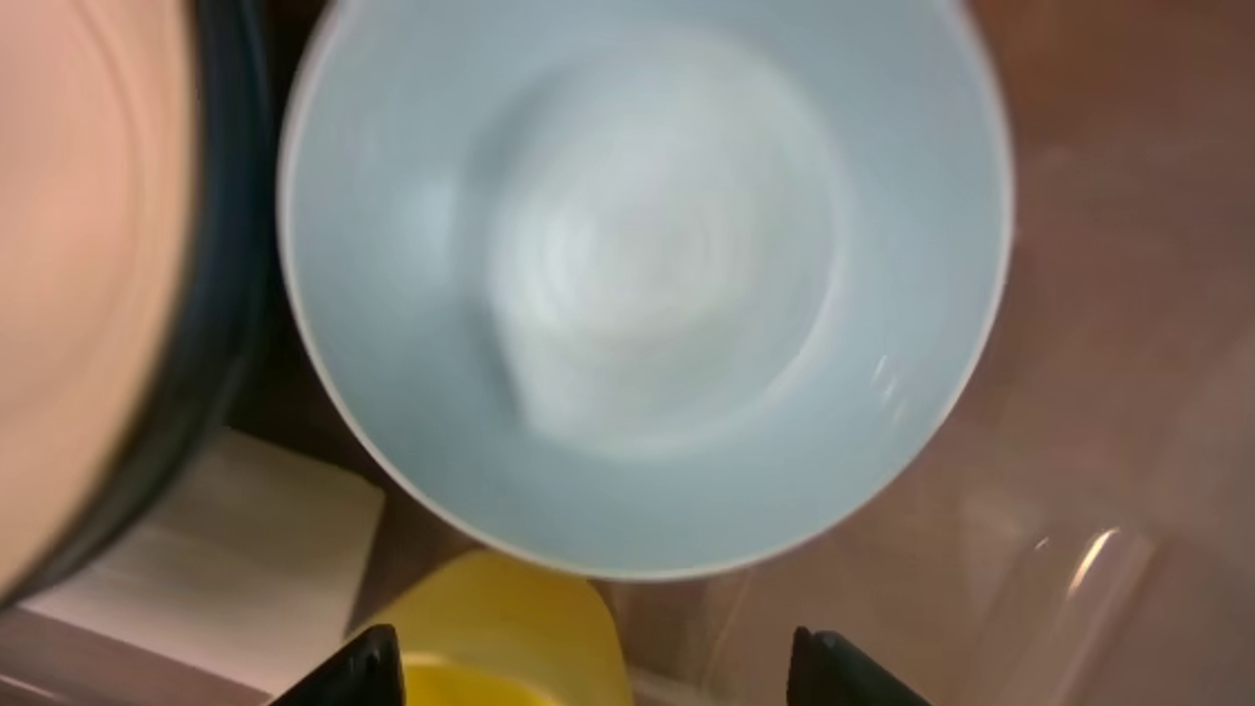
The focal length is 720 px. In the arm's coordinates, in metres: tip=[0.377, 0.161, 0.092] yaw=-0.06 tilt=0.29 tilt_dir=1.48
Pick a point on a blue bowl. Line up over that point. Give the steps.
Blue bowl: pixel (634, 454)
Going straight down, the gripper lands at: (613, 572)
Offset right in the picture ≈ 0.005 m
Offset up in the picture ≈ 0.012 m
Picture right, in the arm's axes = (cos(yaw), sin(yaw)) = (cos(-0.06), sin(-0.06)) = (0.998, -0.060)
Picture up, in the arm's axes = (-sin(yaw), cos(yaw)) = (0.060, 0.998)
Move = offset right × picture right + offset up × picture up = 0.005 × (0.998, -0.060) + 0.012 × (0.060, 0.998) = (0.006, 0.012) m
Goal = tip + move = (0.377, 0.161) + (0.006, 0.012) = (0.383, 0.173) m
Length of the move = √(0.006² + 0.012²) = 0.013 m
Lined up already (within 0.02 m)? 0.013 < 0.02, so yes
